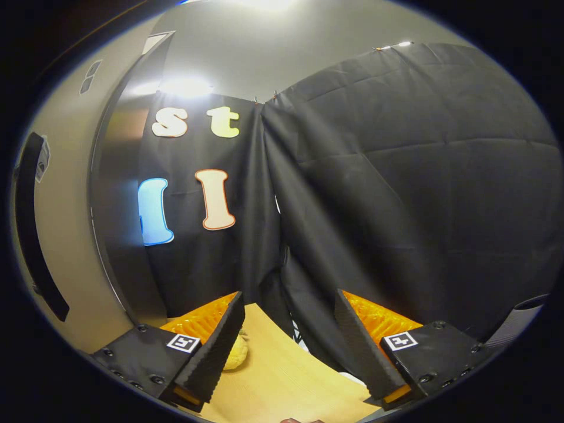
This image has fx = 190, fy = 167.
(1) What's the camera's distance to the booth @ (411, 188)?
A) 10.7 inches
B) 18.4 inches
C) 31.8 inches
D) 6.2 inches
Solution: B
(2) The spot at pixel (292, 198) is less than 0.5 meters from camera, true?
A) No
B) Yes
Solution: A
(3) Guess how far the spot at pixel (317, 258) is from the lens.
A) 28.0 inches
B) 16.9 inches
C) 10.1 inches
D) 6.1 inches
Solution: A
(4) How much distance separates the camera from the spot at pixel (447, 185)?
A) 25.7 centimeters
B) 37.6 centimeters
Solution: B
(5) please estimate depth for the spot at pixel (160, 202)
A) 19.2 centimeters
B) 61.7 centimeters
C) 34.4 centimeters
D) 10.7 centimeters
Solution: B
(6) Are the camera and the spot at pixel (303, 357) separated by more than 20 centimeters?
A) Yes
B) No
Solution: A
